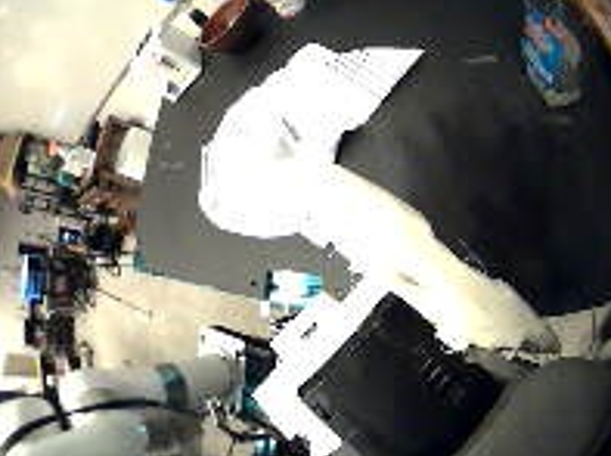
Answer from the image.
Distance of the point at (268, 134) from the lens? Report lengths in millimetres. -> 301 mm
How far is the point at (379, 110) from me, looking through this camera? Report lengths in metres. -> 0.312 m
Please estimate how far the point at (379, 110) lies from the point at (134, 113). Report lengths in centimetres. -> 147.0 cm
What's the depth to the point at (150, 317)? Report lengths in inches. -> 67.5 in
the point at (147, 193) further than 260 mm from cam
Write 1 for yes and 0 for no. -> 1
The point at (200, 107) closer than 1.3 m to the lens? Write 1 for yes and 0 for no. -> 1
